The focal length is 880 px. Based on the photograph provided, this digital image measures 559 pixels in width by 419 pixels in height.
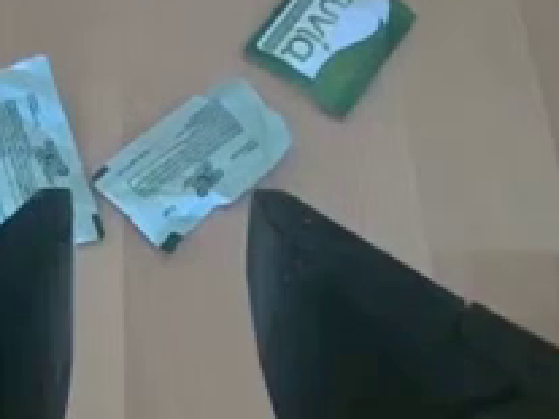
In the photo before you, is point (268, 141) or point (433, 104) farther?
point (433, 104)

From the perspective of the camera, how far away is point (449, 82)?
311 mm

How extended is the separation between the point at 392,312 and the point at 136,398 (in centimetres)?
18.2

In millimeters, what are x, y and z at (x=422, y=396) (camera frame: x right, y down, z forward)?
(10, 13, 70)

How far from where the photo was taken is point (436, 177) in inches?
11.66

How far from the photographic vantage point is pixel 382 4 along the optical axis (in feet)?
1.030

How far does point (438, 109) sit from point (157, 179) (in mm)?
98

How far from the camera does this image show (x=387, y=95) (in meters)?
0.303

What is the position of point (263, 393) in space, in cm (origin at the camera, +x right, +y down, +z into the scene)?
(-0.6, 5.1, 25.7)

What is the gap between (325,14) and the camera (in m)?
0.307

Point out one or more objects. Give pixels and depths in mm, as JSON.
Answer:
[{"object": "sachets", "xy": [20, 139], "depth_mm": 263}]

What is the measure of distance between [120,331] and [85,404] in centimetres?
2.3

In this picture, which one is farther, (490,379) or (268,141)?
(268,141)

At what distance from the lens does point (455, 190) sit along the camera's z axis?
0.296m

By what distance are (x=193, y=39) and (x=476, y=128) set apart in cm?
9.7

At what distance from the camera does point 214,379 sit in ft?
0.837

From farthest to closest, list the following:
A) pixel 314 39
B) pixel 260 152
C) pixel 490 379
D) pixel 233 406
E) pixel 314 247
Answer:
1. pixel 314 39
2. pixel 260 152
3. pixel 233 406
4. pixel 314 247
5. pixel 490 379

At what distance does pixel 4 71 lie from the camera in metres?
0.269
